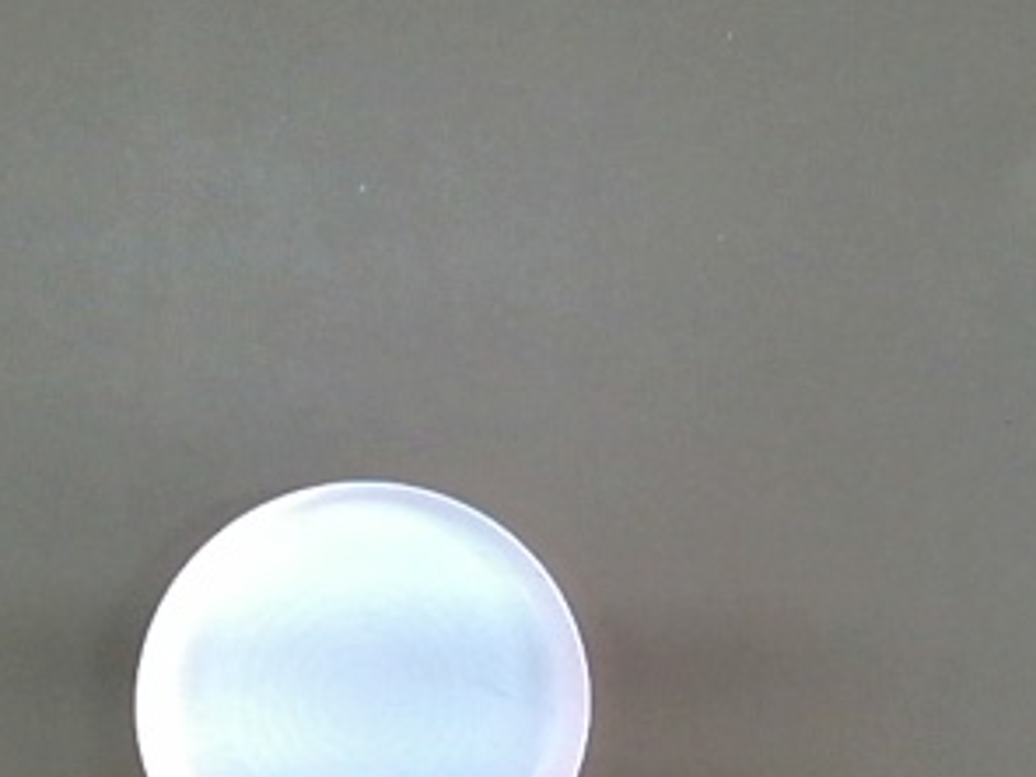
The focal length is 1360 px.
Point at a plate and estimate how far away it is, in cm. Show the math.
Location: (358, 666)
Edges: (138, 705), (589, 705)
Apparent size = 589 - 138 = 451 px
Real size ≈ 18.4 cm
Distance = focal length * real size / apparent size = 1360 * 18.4 / 451 = 55.5 cm
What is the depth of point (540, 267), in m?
0.550
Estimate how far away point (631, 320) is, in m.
0.555
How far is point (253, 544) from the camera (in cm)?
54.5
